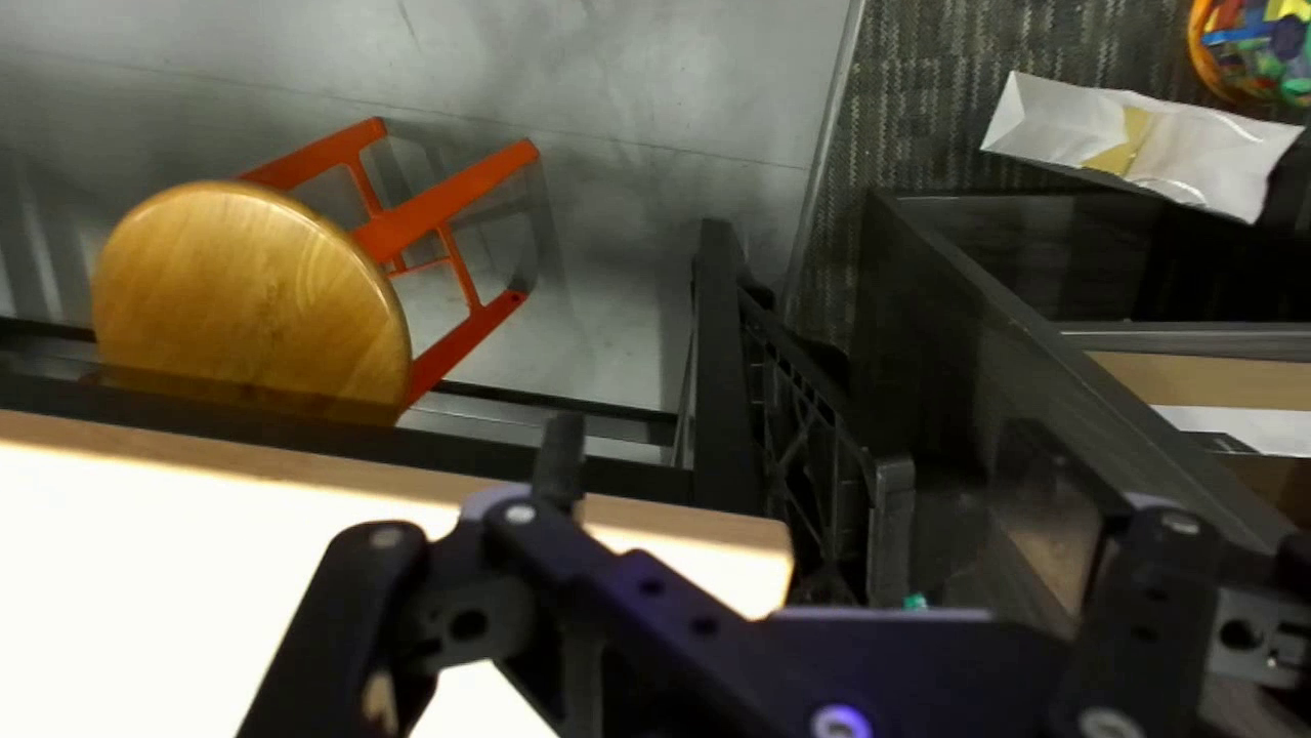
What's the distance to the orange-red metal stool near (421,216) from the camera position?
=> That's 90.2 cm.
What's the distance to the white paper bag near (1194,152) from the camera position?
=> That's 101.3 cm.
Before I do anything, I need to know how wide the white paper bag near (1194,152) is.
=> Just about 12.4 cm.
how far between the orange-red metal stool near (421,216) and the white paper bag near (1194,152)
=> Somewhere around 101.8 cm.
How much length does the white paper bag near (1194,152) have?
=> About 39.7 cm.
